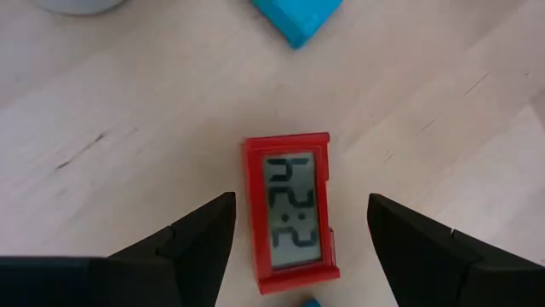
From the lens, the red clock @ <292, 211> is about 115 mm away.
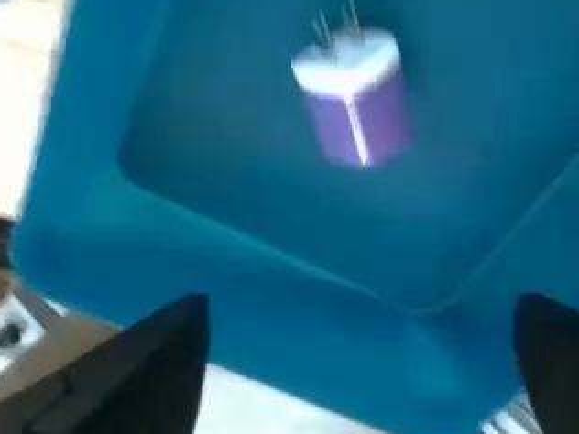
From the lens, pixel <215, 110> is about 238 mm away.
